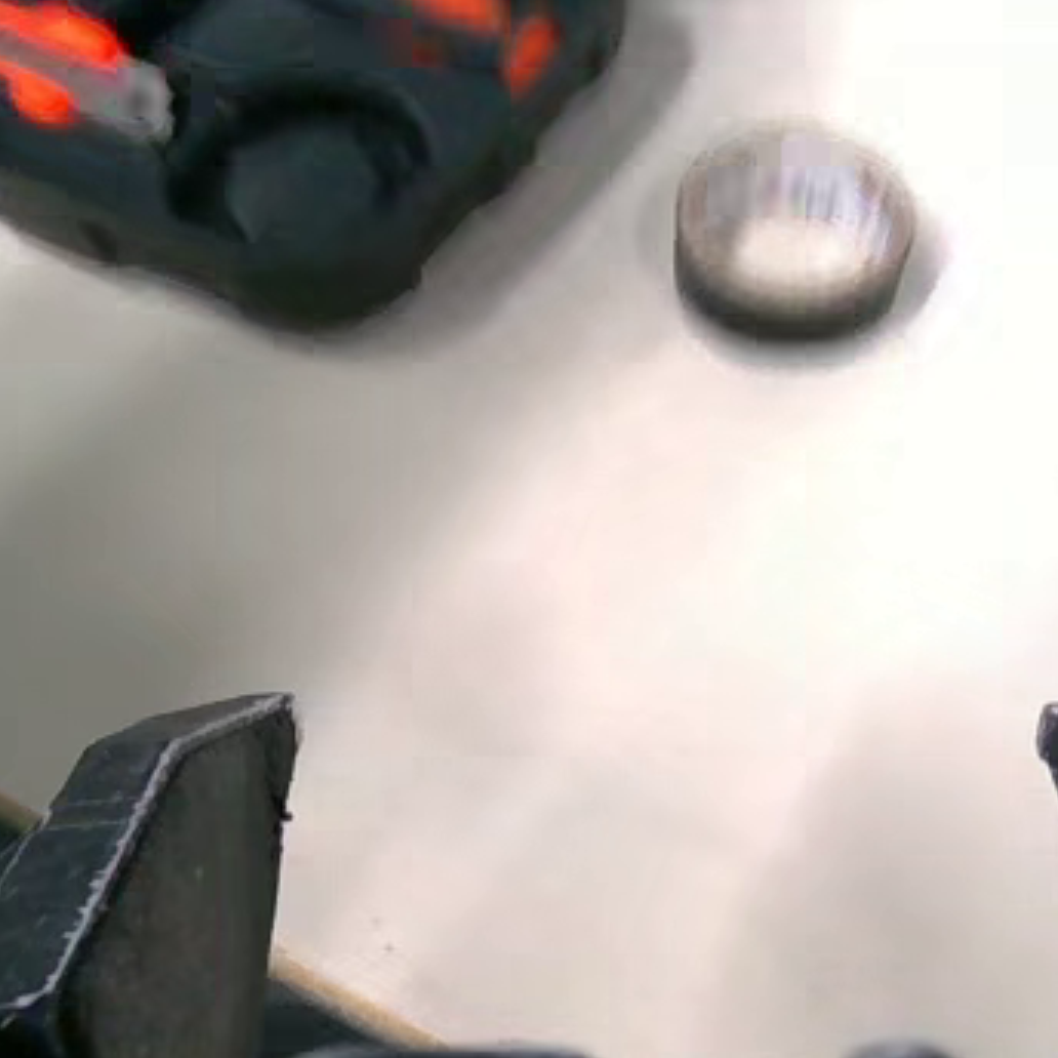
- Guess how far the tape roll seen at (795,229) is from the lens. Round it. Spell it out.
- ten inches
- Tell me the width of the tape roll seen at (795,229) in the real world. Round it. Spell it out.
- two inches
